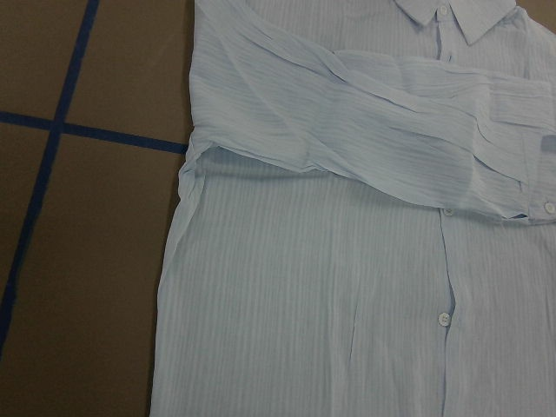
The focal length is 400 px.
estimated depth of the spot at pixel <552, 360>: 399 millimetres
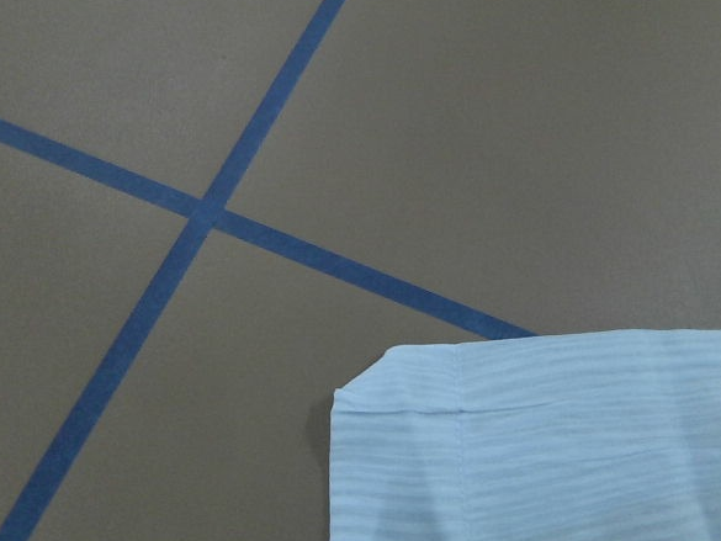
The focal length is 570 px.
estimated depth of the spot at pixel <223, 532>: 188 millimetres
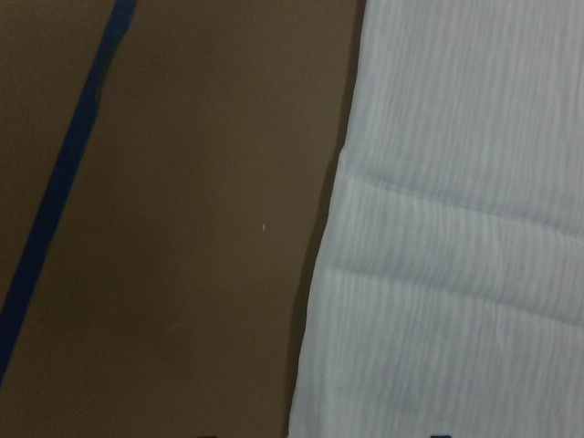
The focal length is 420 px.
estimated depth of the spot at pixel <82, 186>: 184 millimetres
